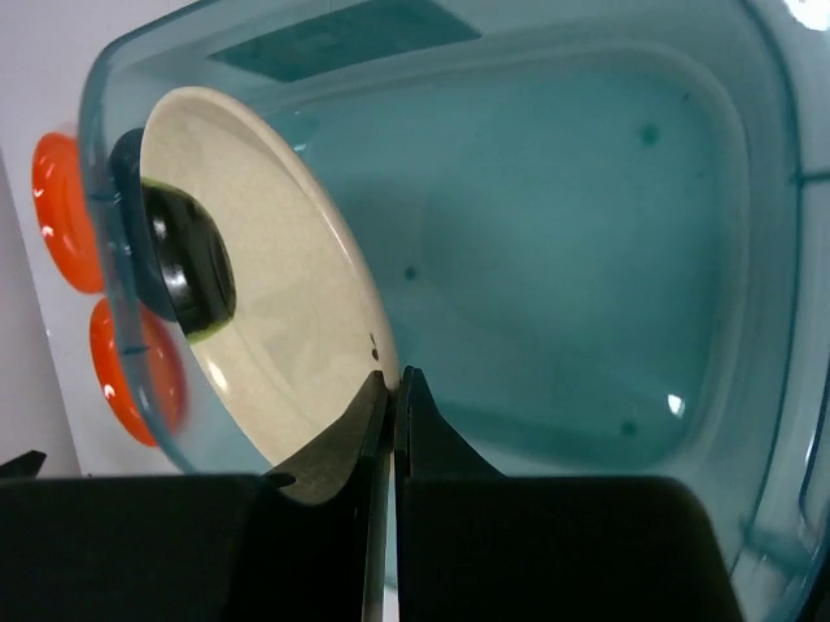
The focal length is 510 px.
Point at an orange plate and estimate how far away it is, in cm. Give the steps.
Location: (68, 233)
Edges: (47, 134), (77, 289)
Apparent size = √((77 − 47)² + (289 − 134)²) = 158 px
True size ≈ 14.8 cm
Distance = focal length × true size ÷ apparent size = 510 × 14.8 ÷ 158 = 47.8 cm
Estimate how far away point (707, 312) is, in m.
0.202
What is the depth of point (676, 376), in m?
0.215
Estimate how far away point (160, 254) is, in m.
0.211
